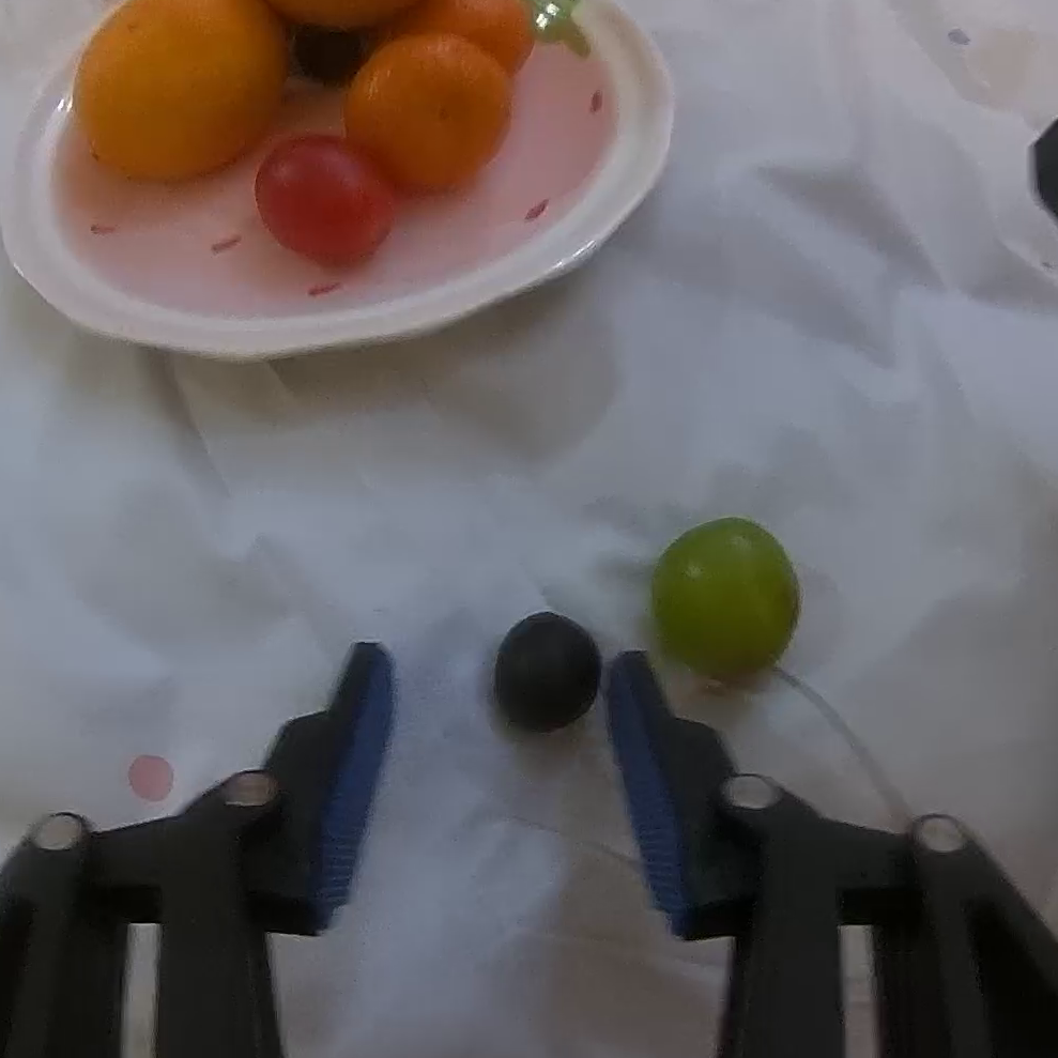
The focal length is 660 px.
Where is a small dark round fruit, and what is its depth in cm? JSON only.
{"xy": [548, 686], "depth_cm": 12.3}
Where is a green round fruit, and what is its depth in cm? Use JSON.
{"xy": [724, 600], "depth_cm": 12.1}
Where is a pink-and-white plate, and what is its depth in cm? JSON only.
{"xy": [387, 327], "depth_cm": 12.6}
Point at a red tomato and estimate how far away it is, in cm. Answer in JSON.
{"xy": [325, 199], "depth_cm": 13.9}
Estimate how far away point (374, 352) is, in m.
0.146
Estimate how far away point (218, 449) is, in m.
0.136
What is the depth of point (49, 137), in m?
0.143
